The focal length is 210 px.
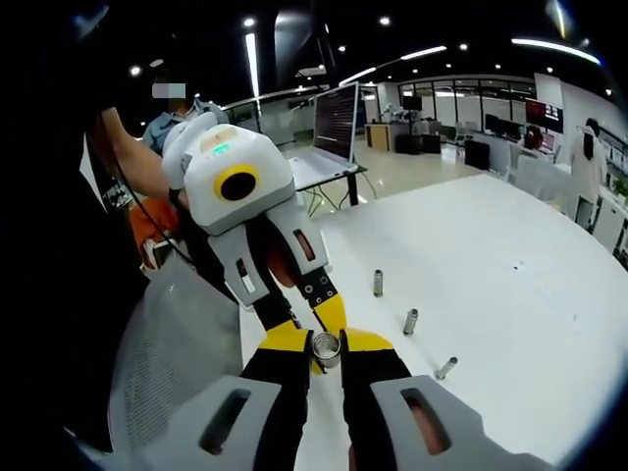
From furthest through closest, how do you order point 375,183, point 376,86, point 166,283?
point 376,86 → point 375,183 → point 166,283

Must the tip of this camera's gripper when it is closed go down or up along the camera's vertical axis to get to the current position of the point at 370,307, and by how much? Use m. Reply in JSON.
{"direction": "down", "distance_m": 0.054}

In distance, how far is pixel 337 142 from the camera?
0.575m

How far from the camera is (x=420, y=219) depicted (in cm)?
54.4

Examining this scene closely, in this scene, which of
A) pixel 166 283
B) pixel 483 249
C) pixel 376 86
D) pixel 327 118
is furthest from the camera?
pixel 376 86

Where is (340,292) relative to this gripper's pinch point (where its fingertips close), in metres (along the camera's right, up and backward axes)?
(0.032, -0.037, -0.251)

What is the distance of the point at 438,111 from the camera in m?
4.420

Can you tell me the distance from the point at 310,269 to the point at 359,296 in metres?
0.247

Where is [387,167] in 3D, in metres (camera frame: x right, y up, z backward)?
(1.210, 1.343, -3.559)

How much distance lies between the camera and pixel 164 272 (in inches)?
10.44

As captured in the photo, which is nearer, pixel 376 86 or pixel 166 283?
pixel 166 283

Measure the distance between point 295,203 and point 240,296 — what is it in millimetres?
79

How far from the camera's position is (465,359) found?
211 mm

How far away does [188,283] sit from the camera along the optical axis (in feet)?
0.995

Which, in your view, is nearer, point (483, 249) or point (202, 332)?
point (202, 332)

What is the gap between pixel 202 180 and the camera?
9.8 centimetres

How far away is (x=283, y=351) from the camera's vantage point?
0.266 feet

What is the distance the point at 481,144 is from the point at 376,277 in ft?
15.549

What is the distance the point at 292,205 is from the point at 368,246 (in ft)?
1.164

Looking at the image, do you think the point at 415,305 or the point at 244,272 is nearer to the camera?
the point at 244,272

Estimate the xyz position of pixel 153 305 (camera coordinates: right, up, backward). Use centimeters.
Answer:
(-25.0, -9.8, -22.3)

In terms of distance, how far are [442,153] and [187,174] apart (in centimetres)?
559.0

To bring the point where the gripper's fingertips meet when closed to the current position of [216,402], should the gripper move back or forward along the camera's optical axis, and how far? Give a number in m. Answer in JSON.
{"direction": "back", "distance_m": 0.083}

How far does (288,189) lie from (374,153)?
5184 mm

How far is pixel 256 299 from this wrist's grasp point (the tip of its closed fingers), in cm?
5.3

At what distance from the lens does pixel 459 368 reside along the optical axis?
0.203 m

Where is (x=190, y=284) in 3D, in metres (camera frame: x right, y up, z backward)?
(-0.228, -0.077, -0.306)
